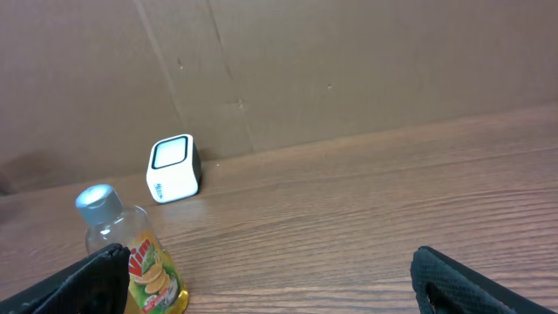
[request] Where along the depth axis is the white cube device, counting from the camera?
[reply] 51.9 cm or so.
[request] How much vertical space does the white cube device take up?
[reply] It's 8.6 cm tall.
